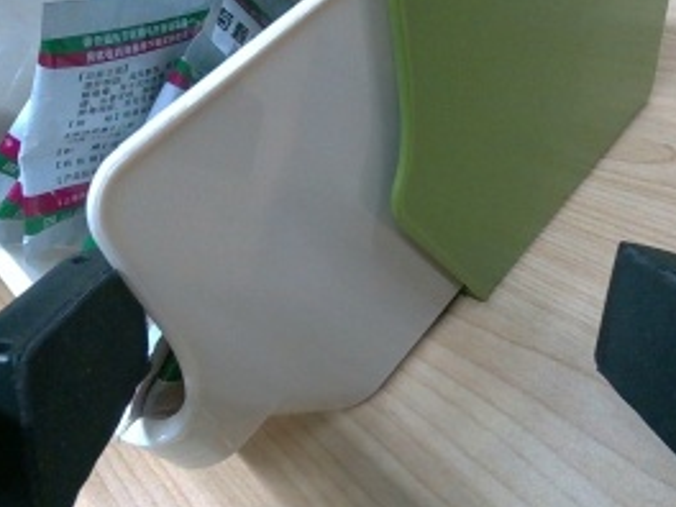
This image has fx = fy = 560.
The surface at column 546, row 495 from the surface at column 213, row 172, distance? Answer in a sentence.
The surface at column 213, row 172 lies at a distance from the surface at column 546, row 495 of about 11.5 centimetres.
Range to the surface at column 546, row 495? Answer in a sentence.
In camera coordinates, the surface at column 546, row 495 has a depth of 13.9 centimetres.
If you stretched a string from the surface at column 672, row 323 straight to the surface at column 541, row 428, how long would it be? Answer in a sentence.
The vector from the surface at column 672, row 323 to the surface at column 541, row 428 has a length of 7.9 centimetres.
